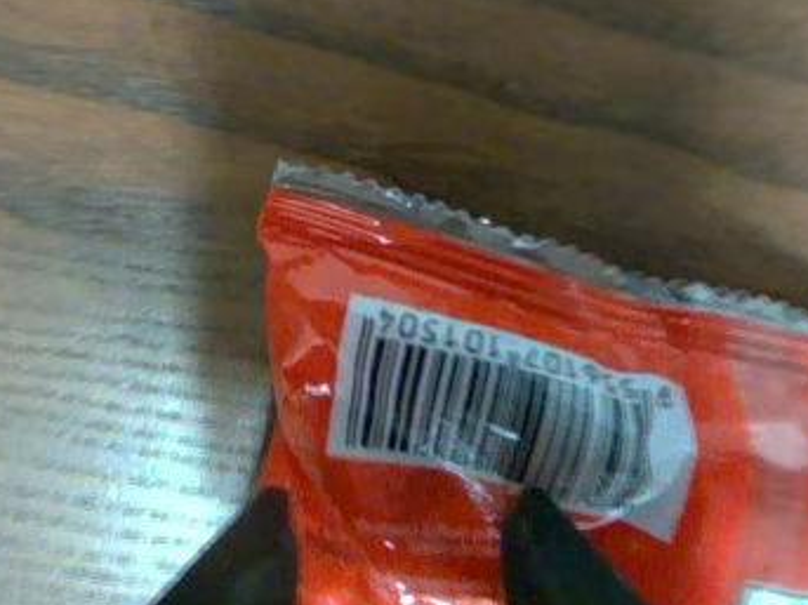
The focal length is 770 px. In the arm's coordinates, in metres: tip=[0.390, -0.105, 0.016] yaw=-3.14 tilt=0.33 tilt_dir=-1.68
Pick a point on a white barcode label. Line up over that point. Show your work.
White barcode label: at (467, 399)
Where the gripper would land: (384, 530)
Offset right in the picture ≈ 0.010 m
Offset up in the picture ≈ 0.017 m
Picture right, in the arm's axes = (cos(yaw), sin(yaw)) = (cos(-3.14), sin(-3.14)) = (-1.000, -0.002)
Picture up, in the arm's axes = (-sin(yaw), cos(yaw)) = (0.002, -1.000)
Move = offset right × picture right + offset up × picture up = 0.010 × (-1.000, -0.002) + 0.017 × (0.002, -1.000) = (-0.010, -0.017) m
New position = tip + move = (0.390, -0.105) + (-0.010, -0.017) = (0.380, -0.122) m
Distance to move = √((-0.010)² + (-0.017)²) = 0.01972 m
Lined up before moving (within 0.02 m)? 0.01972 < 0.02, so yes
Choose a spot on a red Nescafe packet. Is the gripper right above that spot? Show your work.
Red Nescafe packet: at (792, 467)
Where the gripper would land: (384, 530)
Offset right in the picture ≈ 0.055 m
Offset up in the picture ≈ 0.006 m
Picture right, in the arm's axes = (cos(yaw), sin(yaw)) = (cos(-3.14), sin(-3.14)) = (-1.000, -0.002)
Picture up, in the arm's axes = (-sin(yaw), cos(yaw)) = (0.002, -1.000)
Move = offset right × picture right + offset up × picture up = 0.055 × (-1.000, -0.002) + 0.006 × (0.002, -1.000) = (-0.055, -0.006) m
New position = tip + move = (0.390, -0.105) + (-0.055, -0.006) = (0.335, -0.111) m
Distance to move = √((-0.055)² + (-0.006)²) = 0.055 m
Lined up (within 0.02 m)? 0.055 ≥ 0.02, so no
